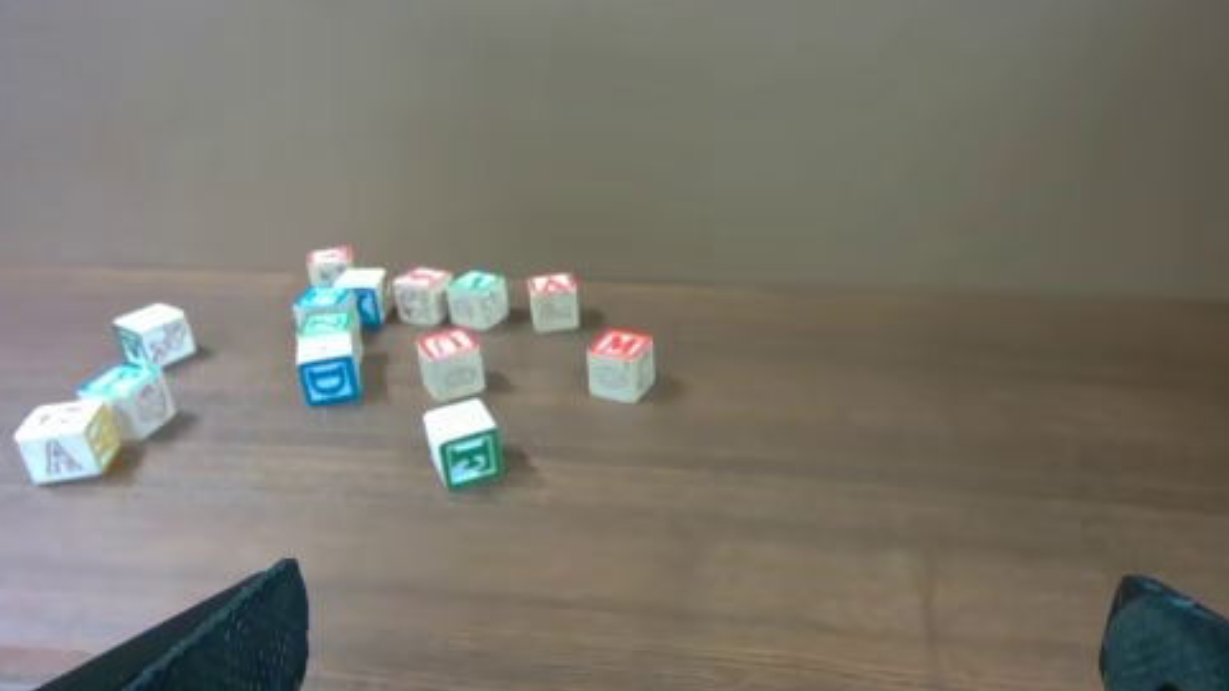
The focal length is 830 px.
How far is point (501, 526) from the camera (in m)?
0.388
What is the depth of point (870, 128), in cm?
57.9
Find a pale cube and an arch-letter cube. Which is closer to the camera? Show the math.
Pale cube: at (156, 335), depth ≈ 51.6 cm
Arch-letter cube: at (65, 437), depth ≈ 40.7 cm
Depths: 40.7 < 51.6
Closer to the camera: arch-letter cube
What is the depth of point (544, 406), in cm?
48.2
